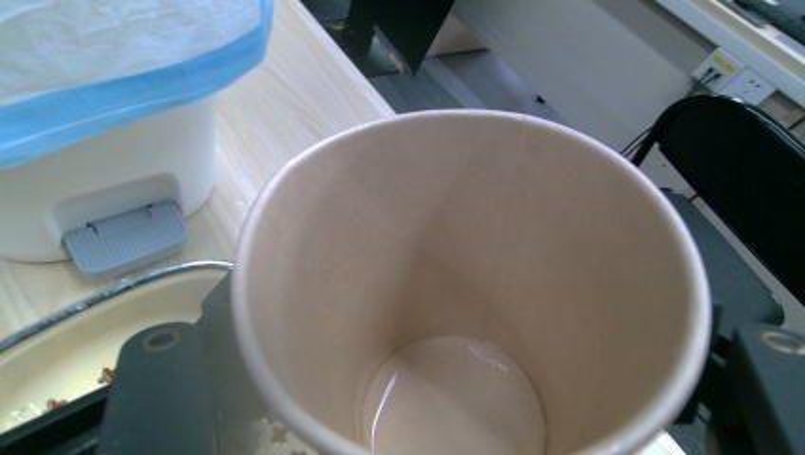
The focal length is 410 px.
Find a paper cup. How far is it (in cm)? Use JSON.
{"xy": [469, 285], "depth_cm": 14.4}
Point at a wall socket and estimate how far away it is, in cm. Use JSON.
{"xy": [737, 80], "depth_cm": 106.5}
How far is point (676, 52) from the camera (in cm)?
116.2
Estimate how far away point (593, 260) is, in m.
0.093
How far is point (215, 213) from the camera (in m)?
0.342
